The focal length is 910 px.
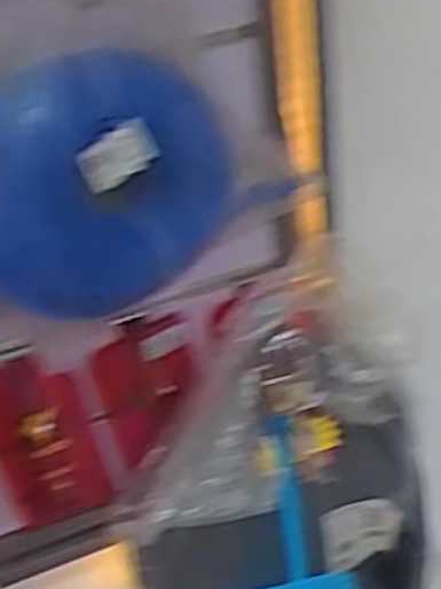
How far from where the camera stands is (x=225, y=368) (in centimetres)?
74.8

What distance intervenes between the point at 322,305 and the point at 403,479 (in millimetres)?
233

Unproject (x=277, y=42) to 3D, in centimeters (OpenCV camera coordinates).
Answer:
(4.4, -19.0, 71.1)

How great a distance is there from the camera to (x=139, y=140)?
612mm

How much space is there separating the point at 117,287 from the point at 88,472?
0.748 feet

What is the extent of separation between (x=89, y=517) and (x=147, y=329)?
0.210m

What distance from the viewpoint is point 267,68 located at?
2.328ft

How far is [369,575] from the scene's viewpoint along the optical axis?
992 mm

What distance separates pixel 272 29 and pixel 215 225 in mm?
153

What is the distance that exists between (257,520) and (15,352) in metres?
0.241

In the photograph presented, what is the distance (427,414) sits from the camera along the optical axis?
3.586 ft

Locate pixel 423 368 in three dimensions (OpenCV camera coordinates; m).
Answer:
(0.241, 0.087, 1.065)

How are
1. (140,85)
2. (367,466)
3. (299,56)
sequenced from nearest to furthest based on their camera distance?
1. (140,85)
2. (299,56)
3. (367,466)

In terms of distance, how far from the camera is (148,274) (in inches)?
26.06

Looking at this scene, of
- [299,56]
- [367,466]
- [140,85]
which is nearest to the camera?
[140,85]

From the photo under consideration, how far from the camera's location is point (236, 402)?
0.755 metres

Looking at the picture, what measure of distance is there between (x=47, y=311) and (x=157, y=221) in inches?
3.87

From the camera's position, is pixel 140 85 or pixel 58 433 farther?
pixel 58 433

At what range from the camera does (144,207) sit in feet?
2.086

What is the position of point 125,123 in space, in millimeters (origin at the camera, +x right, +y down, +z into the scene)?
(-60, -109, 606)

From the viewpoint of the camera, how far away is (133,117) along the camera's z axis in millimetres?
608

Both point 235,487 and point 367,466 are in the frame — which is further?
point 367,466

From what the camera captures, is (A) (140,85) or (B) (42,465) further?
(B) (42,465)
